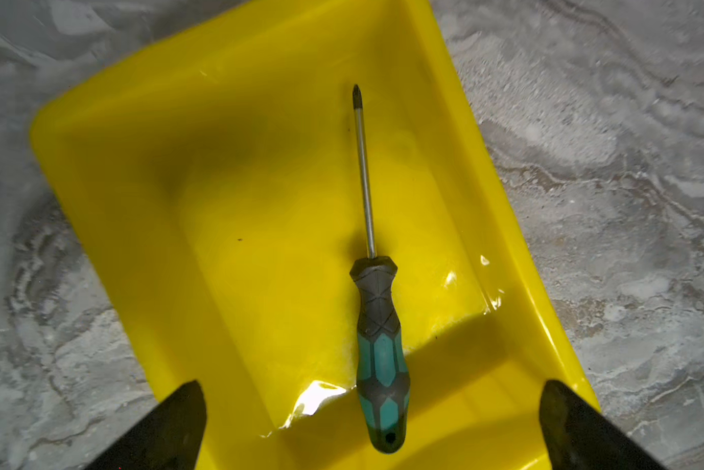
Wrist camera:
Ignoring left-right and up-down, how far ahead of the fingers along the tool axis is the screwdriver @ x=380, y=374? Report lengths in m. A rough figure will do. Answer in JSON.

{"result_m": 0.08}

